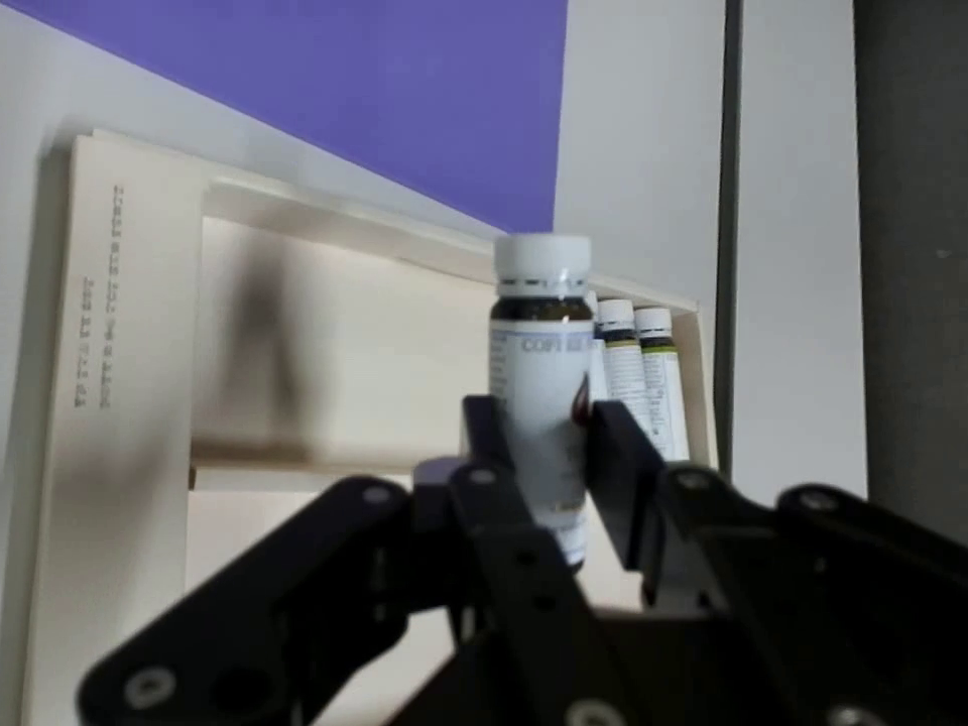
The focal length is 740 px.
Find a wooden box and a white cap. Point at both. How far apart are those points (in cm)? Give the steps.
Wooden box: pixel (149, 301), depth: about 20.4 cm
White cap: pixel (543, 264), depth: about 16.2 cm
Difference in the image plane: about 10.1 cm
Depth difference = 20.4 - 16.2 = 4.2 cm
Straight-line distance = sqrt(difference in the image plane^2 + depth difference^2) = sqrt(10.1^2 + 4.2^2) = 10.9 cm
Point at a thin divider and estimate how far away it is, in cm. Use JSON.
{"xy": [290, 477], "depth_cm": 22.5}
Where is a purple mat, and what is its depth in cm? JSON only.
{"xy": [370, 92], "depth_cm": 30.1}
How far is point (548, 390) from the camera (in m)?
0.161
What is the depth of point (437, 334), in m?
0.295
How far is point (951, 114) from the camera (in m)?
0.517
